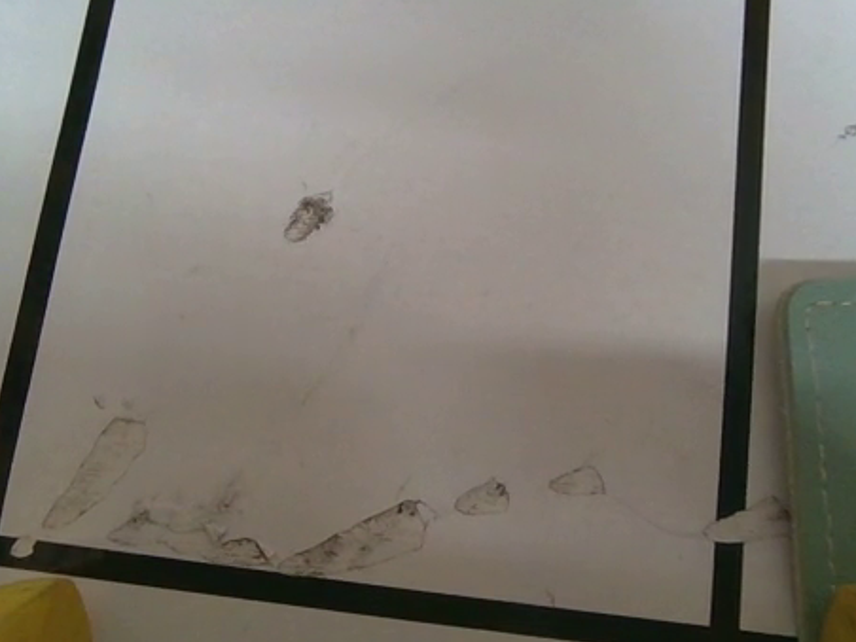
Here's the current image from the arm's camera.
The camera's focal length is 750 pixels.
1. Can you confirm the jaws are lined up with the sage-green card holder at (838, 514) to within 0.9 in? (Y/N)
N
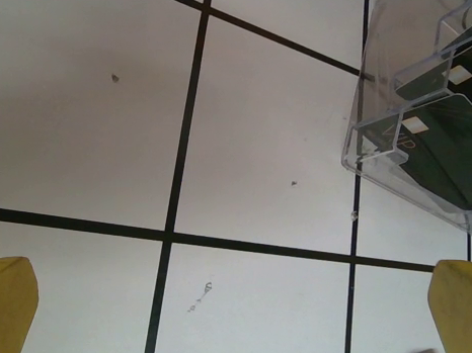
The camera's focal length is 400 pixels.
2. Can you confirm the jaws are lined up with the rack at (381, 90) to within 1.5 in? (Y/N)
N
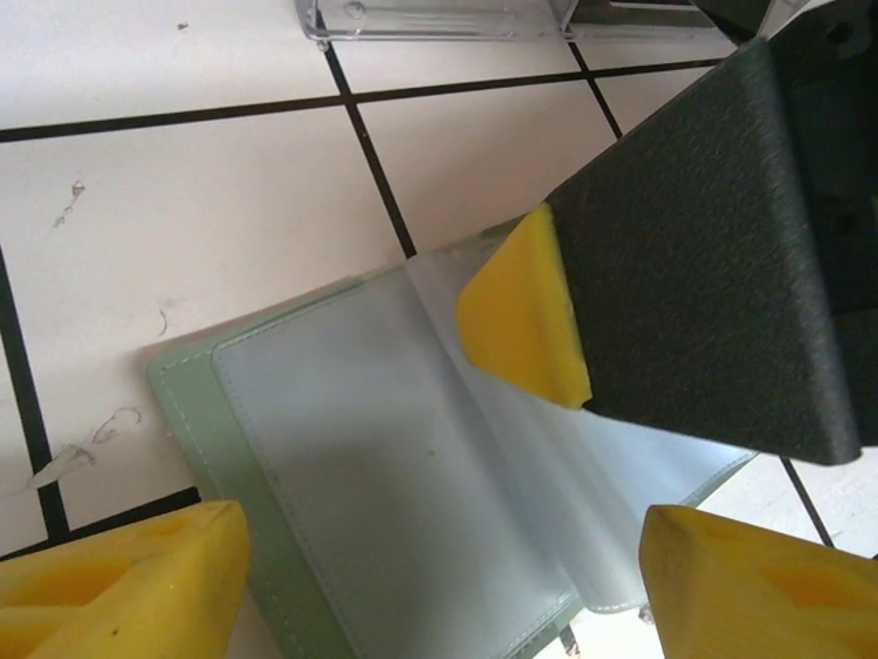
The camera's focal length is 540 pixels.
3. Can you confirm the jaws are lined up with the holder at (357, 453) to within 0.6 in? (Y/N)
N
